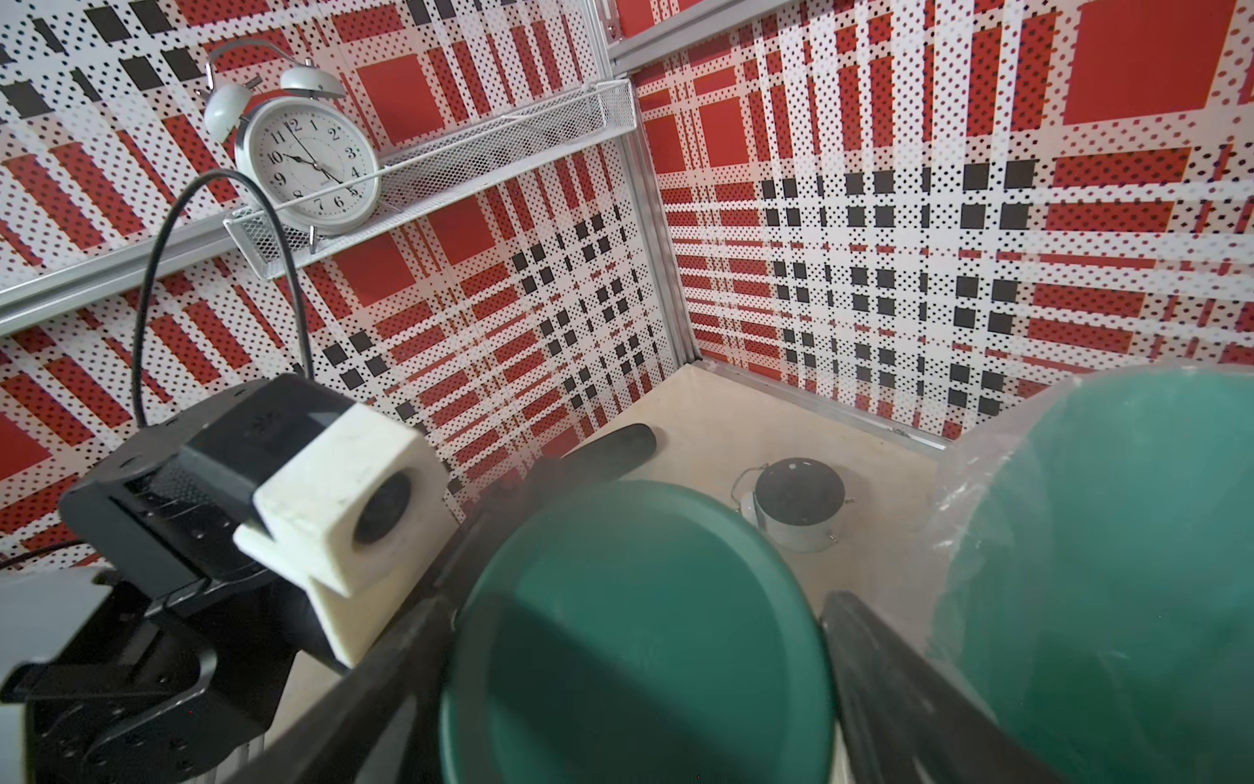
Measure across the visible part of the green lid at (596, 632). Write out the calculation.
Real size ≈ 7.4 cm
Edges: (456, 632), (821, 632)
Apparent size = 821 - 456 = 365 px
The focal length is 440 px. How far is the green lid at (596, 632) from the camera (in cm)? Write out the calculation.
Depth = focal length * real size / apparent size = 440 * 7.4 / 365 = 8.9 cm
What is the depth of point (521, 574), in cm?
9.6
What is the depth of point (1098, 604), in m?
0.228
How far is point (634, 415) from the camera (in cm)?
73.5
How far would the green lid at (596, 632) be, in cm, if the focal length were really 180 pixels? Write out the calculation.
Depth = focal length * real size / apparent size = 180 * 7.4 / 365 = 3.6 cm
